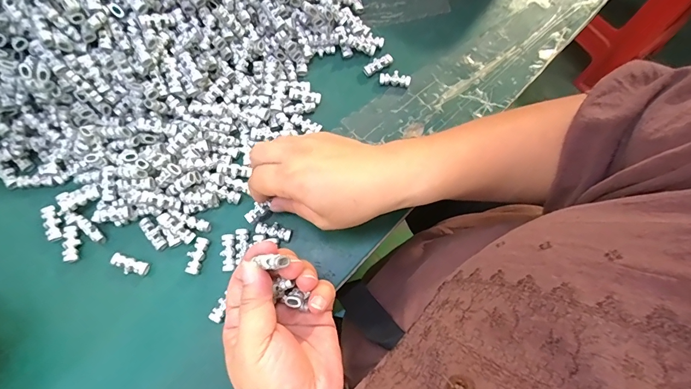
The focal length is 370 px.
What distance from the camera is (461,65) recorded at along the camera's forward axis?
37.1 cm

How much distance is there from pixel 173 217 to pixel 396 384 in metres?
0.22

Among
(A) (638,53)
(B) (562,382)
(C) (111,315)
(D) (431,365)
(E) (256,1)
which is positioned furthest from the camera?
(A) (638,53)

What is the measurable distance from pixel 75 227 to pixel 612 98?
17.21 inches

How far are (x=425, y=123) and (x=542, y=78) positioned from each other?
1.00 m

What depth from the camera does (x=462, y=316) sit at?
0.697ft

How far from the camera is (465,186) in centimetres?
27.3

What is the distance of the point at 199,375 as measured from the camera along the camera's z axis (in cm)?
28.1

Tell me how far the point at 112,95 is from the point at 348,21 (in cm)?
22.8

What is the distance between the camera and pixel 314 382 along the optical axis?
0.23 metres

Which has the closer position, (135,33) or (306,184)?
(306,184)

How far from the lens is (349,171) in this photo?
25.8cm

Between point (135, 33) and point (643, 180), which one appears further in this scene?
point (135, 33)

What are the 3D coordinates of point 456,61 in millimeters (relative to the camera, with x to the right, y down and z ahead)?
(112, -135, 373)

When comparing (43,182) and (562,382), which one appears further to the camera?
(43,182)

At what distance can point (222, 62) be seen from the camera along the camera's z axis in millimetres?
344

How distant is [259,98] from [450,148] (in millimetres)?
180

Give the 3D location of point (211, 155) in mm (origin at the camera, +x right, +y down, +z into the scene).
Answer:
(-121, -35, 331)

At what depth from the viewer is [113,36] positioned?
311 mm

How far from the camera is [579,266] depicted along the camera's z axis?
185 millimetres

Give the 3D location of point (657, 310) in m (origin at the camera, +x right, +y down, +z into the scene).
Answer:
(0.132, 0.049, 0.156)

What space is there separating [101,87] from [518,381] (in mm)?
366

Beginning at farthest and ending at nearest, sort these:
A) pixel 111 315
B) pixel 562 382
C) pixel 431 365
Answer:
pixel 111 315 > pixel 431 365 > pixel 562 382
